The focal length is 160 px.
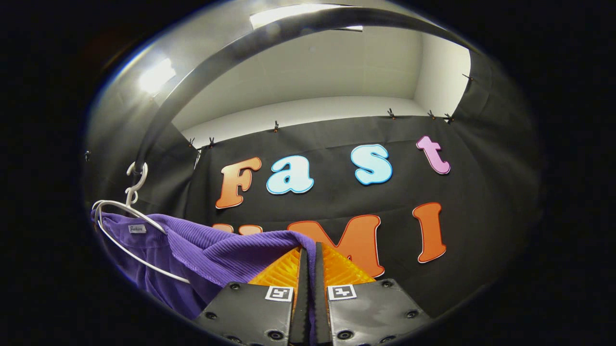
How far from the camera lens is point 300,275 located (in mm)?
80

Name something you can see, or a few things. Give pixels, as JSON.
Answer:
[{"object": "purple knit garment", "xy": [226, 250]}, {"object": "rail", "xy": [202, 71]}, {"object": "loaded hanger", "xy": [130, 216]}]
